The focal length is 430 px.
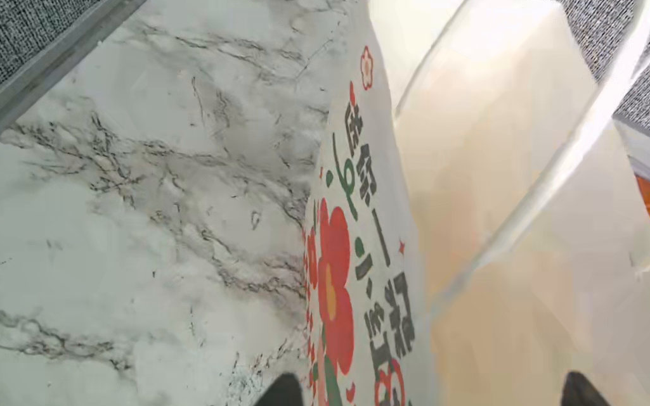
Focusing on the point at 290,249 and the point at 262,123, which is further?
the point at 262,123

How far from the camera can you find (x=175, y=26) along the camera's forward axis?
0.485 m

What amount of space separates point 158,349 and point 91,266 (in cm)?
8.1

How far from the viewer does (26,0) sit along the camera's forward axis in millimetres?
471

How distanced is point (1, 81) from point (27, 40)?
0.044m

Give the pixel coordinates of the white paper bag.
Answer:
(513, 226)

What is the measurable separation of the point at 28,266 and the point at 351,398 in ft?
0.991

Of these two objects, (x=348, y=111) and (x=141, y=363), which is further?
(x=141, y=363)

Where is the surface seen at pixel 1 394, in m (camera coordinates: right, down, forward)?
(-0.201, 0.113, 0.354)

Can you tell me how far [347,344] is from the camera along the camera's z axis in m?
0.189

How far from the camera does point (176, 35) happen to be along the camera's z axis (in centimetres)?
48.2

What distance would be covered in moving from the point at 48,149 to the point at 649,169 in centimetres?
67.3

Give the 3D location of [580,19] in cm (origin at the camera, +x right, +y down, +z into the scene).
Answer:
(34.4, -23.2, 49.2)

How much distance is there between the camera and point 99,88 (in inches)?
17.57

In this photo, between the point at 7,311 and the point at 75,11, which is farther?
the point at 75,11

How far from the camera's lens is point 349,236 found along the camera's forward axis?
0.191m

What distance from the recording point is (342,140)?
0.203 m

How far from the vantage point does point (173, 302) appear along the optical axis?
15.11 inches
